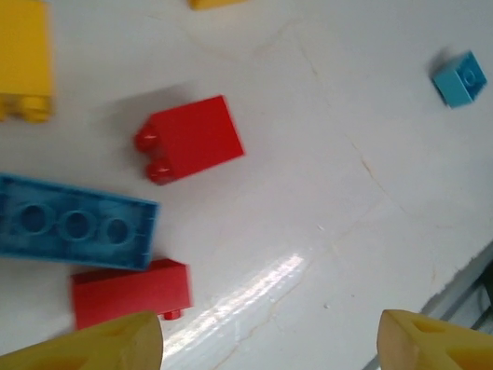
A vertical line sweeps across the photo from right to left. Which does it reach last, the long blue brick located at (67, 222) or the red brick located at (191, 138)?
=> The long blue brick.
Is the long blue brick located at (67, 222)'s pixel column index in the image higher than the red brick located at (191, 138)'s?
=> No.
If paint floods the photo upward from the bottom, does the long blue brick located at (67, 222) stay clear of it longer than the red brick located at (191, 138)?
=> No.
